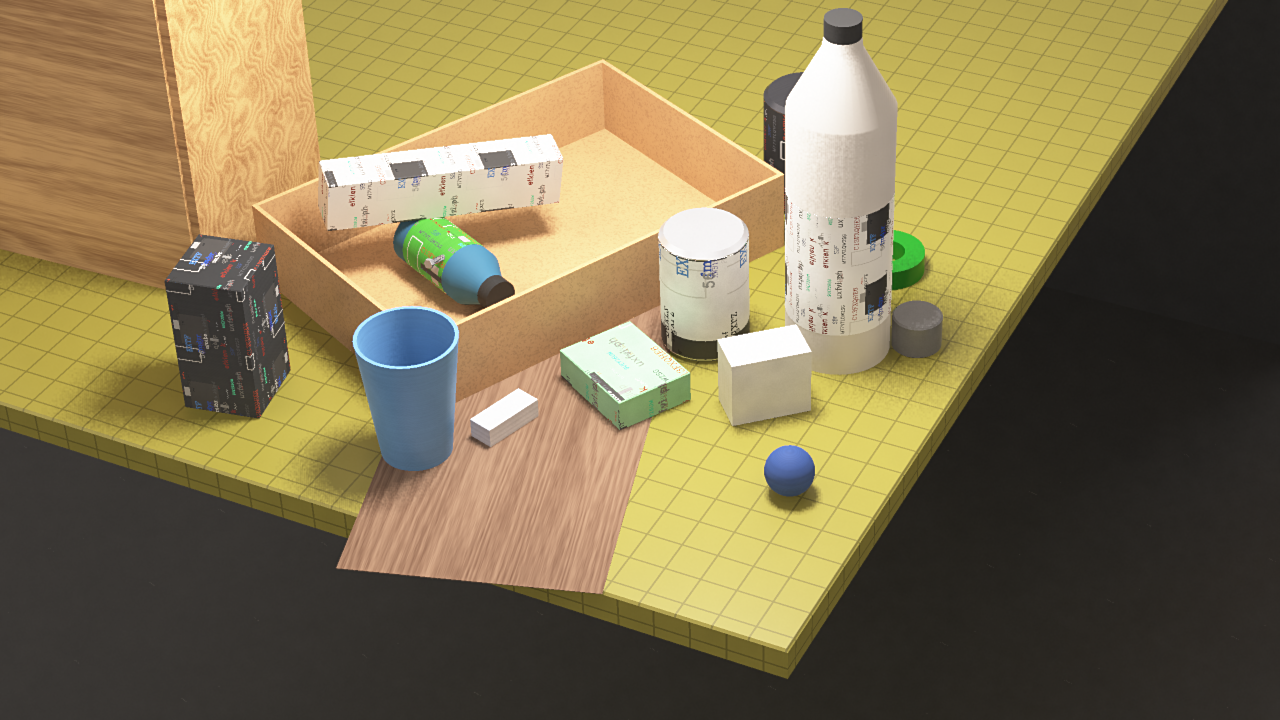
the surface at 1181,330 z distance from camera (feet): 12.2
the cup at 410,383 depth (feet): 6.7
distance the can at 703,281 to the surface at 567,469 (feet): 0.6
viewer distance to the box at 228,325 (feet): 6.9
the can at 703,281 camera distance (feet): 7.0
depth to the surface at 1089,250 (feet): 12.3
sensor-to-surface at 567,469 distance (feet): 6.9
